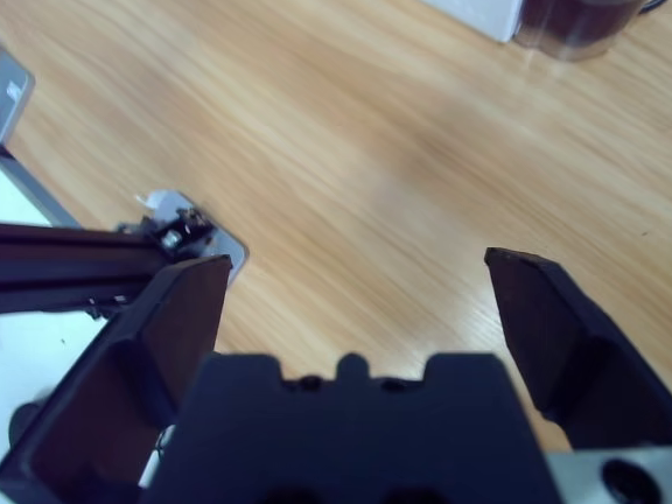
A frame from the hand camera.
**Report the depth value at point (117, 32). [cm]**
40.1 centimeters

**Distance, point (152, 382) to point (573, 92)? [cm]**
33.0 centimeters

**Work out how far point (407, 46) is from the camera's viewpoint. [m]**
0.305 meters

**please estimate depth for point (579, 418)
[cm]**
7.5 centimeters

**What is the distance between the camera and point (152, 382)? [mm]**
77 millimeters

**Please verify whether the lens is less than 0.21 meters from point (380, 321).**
no

